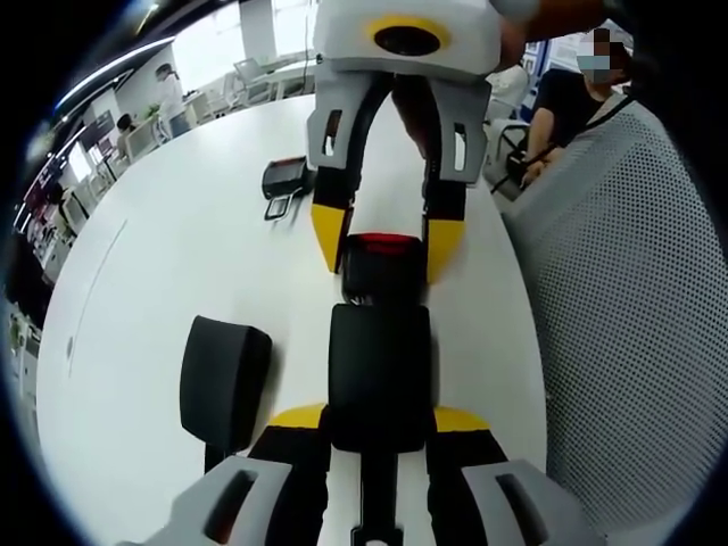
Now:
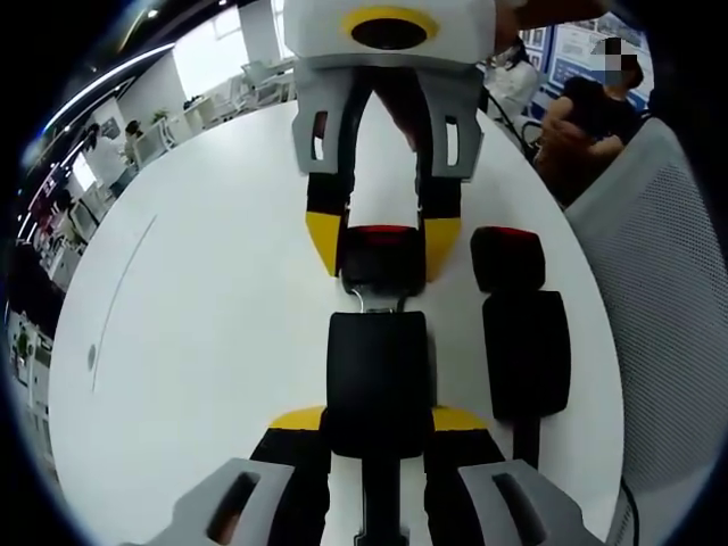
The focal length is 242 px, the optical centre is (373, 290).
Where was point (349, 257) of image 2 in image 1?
moved
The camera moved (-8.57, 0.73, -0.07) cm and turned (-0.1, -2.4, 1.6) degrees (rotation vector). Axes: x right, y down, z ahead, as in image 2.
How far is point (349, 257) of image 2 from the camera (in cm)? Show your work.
Match in image 1: it moved, so can't triangulate
Estimated depth ≈ 15.3 cm
